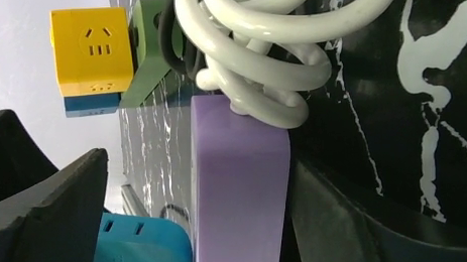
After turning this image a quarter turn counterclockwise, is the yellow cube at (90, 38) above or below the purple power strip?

below

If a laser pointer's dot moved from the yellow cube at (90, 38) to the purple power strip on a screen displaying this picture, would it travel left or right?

right

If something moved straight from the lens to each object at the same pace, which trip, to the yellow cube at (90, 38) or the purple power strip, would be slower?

the yellow cube

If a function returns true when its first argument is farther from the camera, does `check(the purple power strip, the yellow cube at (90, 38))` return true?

no

